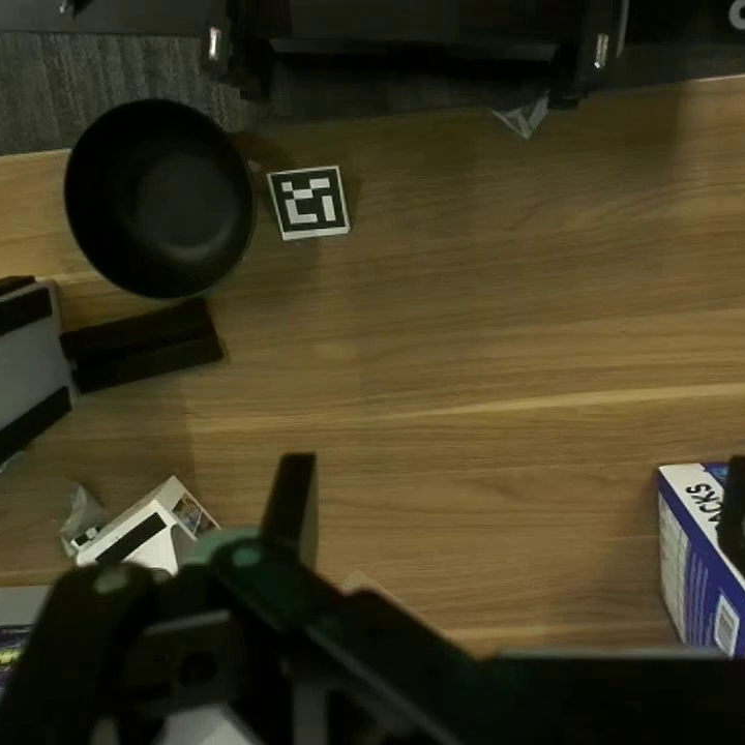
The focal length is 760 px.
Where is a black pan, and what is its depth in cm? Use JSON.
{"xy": [159, 197], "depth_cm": 73.8}
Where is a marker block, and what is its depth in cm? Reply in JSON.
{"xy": [309, 202], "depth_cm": 72.1}
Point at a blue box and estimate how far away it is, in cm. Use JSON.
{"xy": [713, 579], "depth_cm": 65.9}
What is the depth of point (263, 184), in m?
0.727
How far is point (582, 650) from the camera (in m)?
0.861
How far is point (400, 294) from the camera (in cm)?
75.3
